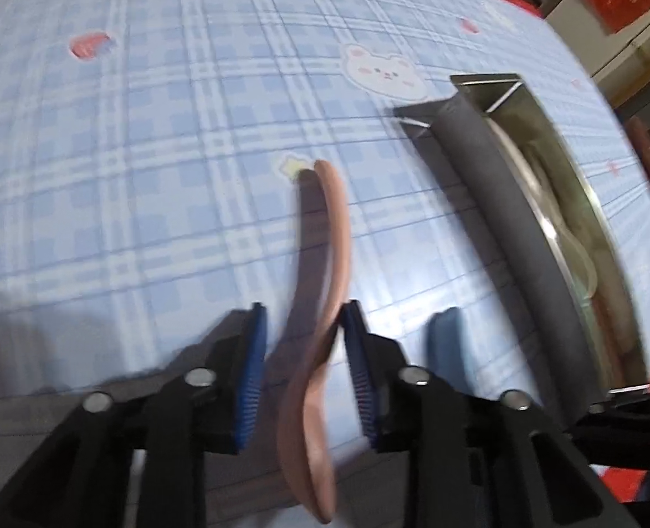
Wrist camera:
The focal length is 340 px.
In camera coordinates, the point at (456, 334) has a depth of 14.7 centimetres.
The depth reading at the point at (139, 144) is 13.2 centimetres.
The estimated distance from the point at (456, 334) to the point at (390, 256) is 4.8 centimetres.
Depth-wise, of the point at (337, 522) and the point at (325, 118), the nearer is the point at (337, 522).
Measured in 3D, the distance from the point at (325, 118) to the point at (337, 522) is 19.8 centimetres.
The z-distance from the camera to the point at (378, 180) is 17.0 centimetres.
